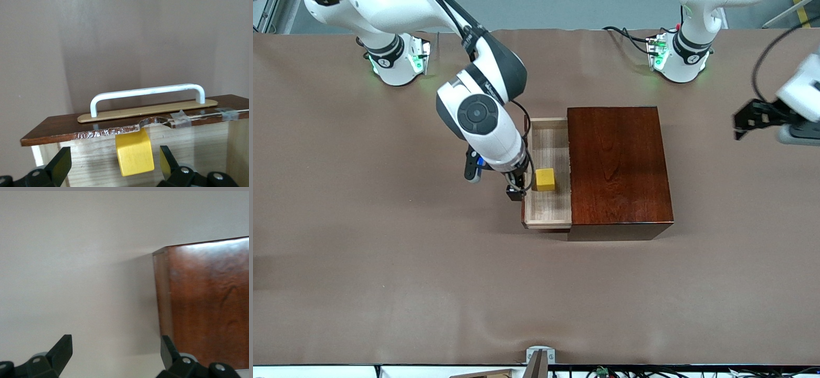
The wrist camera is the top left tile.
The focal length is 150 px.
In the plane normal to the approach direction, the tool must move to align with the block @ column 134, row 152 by 1 in to the right and 1 in down.
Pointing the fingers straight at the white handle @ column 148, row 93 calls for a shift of 2 in to the right and 2 in up.
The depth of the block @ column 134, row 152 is 8 in.
